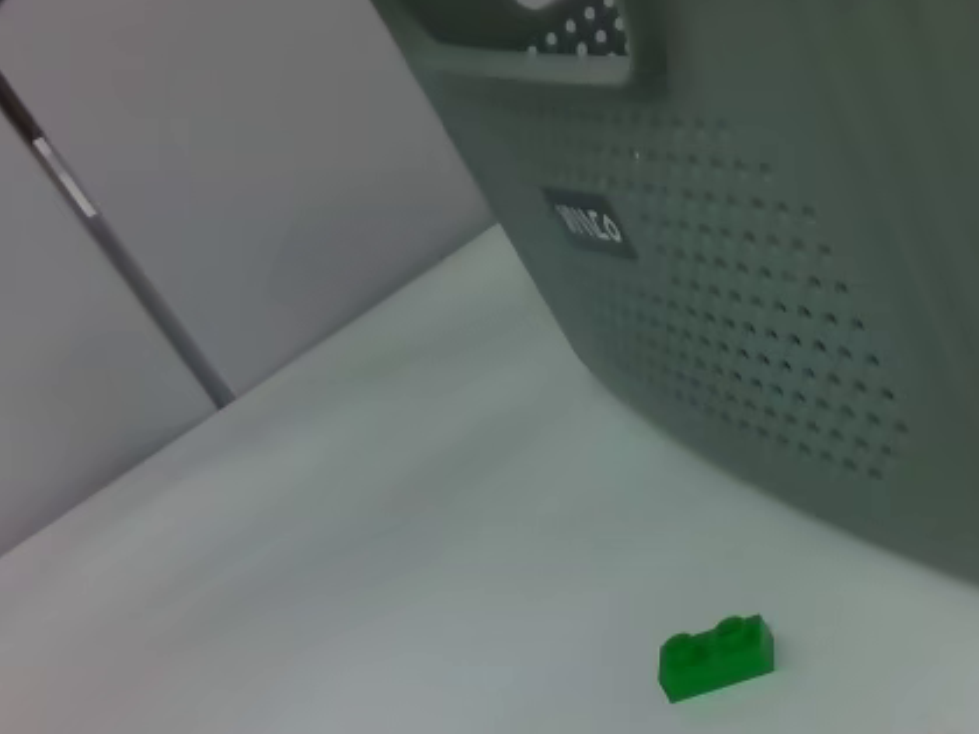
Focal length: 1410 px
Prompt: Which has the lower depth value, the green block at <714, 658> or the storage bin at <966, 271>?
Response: The storage bin.

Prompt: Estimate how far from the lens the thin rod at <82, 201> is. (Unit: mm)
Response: 756 mm.

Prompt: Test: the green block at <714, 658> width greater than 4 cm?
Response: No.

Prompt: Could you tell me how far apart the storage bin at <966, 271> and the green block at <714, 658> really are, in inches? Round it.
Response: 6 in.

